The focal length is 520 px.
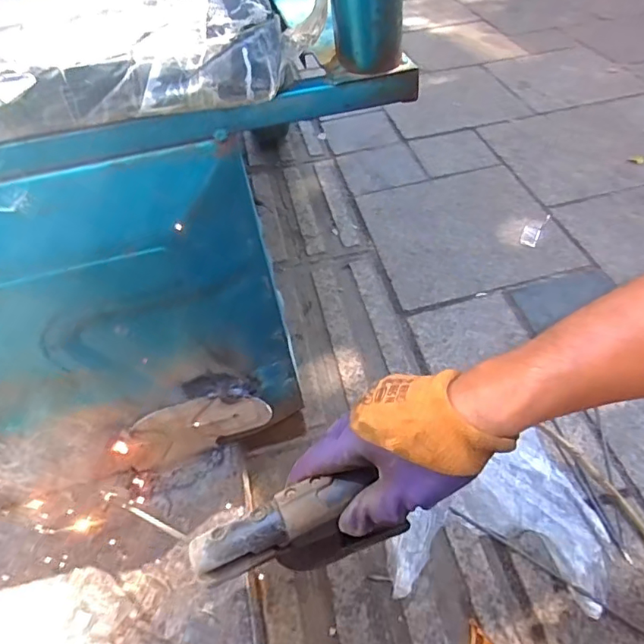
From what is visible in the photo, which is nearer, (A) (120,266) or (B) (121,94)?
(B) (121,94)

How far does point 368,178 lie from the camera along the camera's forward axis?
129.0cm

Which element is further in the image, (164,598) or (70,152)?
(164,598)

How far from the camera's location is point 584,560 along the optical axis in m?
0.65

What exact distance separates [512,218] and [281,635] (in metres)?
0.90

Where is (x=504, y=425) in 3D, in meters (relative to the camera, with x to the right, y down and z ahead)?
(0.123, 0.069, 0.345)

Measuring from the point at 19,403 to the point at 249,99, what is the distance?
29.3cm

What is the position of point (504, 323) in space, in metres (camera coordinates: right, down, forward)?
(0.333, 0.002, 0.914)

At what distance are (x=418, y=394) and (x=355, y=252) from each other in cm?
78.3

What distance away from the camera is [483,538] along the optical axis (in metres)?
0.69

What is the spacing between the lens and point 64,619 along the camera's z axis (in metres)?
0.46

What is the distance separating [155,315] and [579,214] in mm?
1005

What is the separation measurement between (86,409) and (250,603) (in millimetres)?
204

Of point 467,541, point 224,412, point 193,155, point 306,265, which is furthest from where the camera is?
point 306,265

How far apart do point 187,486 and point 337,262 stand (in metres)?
0.67

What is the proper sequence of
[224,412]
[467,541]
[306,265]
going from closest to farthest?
[224,412] < [467,541] < [306,265]

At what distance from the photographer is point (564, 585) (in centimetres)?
63.9

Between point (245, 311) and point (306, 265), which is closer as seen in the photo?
point (245, 311)

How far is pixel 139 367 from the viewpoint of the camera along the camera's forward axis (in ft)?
1.43

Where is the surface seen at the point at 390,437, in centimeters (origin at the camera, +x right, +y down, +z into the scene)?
(4.6, 7.4, 34.5)

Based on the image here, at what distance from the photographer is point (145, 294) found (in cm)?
38.1

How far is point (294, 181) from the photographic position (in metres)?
1.29

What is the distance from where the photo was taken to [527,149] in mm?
1294
